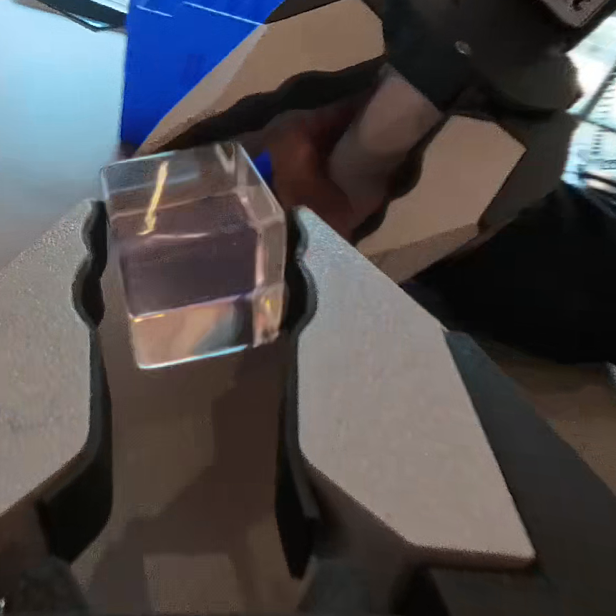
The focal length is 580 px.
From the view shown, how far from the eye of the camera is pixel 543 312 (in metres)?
0.352

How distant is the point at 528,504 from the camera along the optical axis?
0.076m

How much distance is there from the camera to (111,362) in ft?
0.781

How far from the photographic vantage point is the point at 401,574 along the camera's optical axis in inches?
2.73

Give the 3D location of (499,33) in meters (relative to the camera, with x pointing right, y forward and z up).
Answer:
(0.062, 0.206, 0.095)

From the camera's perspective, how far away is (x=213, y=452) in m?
0.227

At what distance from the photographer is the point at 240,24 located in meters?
0.318

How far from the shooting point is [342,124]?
0.226 meters

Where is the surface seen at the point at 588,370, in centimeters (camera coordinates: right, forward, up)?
(15.4, 37.5, -3.3)

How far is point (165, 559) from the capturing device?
0.190 m

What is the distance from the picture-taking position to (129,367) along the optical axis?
24.0 cm
